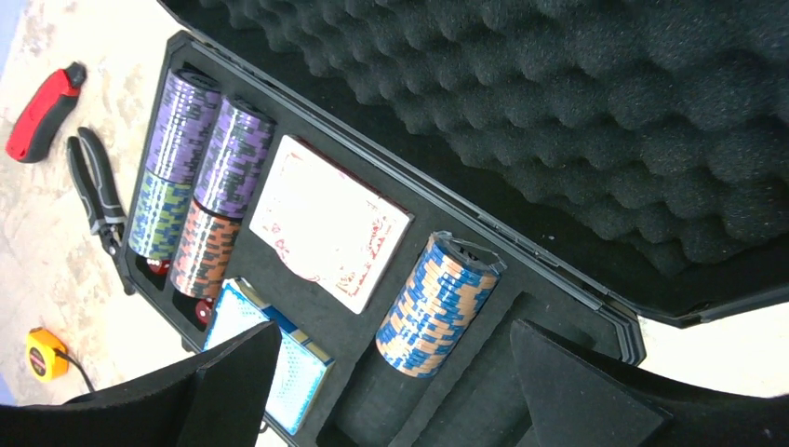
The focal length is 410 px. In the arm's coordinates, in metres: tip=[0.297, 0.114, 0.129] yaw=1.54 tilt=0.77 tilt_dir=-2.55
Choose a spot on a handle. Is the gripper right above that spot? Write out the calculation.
Handle: at (80, 176)
Going straight down, the gripper lands at: (447, 292)
Offset right in the picture ≈ -0.430 m
Offset up in the picture ≈ 0.054 m
Picture right, in the arm's axes = (cos(yaw), sin(yaw)) = (cos(1.54), sin(1.54)) = (0.031, 1.000)
Picture up, in the arm's axes = (-sin(yaw), cos(yaw)) = (-1.000, 0.031)
Move = offset right × picture right + offset up × picture up = -0.430 × (0.031, 1.000) + 0.054 × (-1.000, 0.031) = (-0.067, -0.428) m
Target = tip + move = (0.297, 0.114) + (-0.067, -0.428) = (0.230, -0.314) m
Length of the move = √((-0.067)² + (-0.428)²) = 0.433 m
Lined up (within 0.02 m)? 0.433 ≥ 0.02, so no
